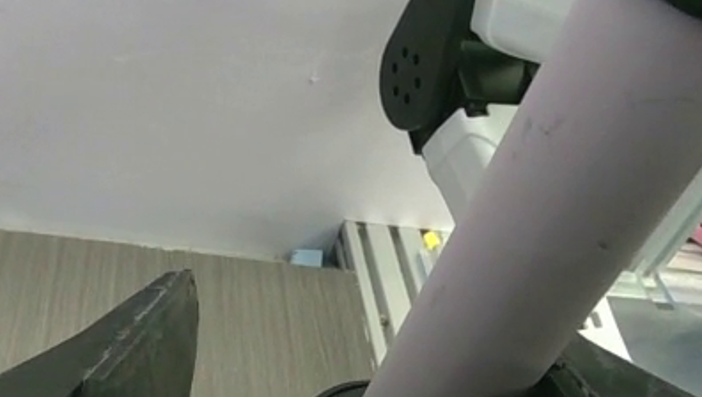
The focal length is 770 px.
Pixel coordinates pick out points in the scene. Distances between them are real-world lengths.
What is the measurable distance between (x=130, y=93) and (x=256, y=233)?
165 millimetres

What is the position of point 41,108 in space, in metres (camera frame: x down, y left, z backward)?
(-0.061, 0.212, -0.522)

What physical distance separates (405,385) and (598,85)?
1.99 inches

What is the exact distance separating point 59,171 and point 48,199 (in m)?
0.026

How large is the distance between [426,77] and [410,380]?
1.093 feet

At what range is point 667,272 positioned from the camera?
2.439 ft

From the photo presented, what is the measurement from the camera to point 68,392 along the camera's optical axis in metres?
0.086

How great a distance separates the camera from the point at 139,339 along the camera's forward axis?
107 mm

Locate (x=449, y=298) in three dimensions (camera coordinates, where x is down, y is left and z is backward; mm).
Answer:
(12, -12, -92)

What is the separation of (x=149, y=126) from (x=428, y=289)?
0.480 metres

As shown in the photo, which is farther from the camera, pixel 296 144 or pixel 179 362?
pixel 296 144

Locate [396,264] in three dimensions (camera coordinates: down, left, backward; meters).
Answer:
(0.055, -0.037, -0.631)

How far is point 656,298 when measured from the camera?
27.74 inches

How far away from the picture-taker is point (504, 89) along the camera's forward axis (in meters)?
0.424

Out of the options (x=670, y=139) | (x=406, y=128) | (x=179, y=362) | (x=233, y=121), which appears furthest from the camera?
(x=233, y=121)

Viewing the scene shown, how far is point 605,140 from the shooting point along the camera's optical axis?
0.229 ft

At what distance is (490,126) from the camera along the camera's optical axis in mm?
412

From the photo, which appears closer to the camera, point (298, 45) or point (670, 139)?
point (670, 139)

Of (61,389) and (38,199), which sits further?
(38,199)

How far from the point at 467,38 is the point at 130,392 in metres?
0.341

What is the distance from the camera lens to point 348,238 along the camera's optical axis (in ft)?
2.092

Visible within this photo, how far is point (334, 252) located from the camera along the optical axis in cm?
66.0

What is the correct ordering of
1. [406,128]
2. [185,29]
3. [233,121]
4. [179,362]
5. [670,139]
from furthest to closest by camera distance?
[233,121] → [185,29] → [406,128] → [179,362] → [670,139]
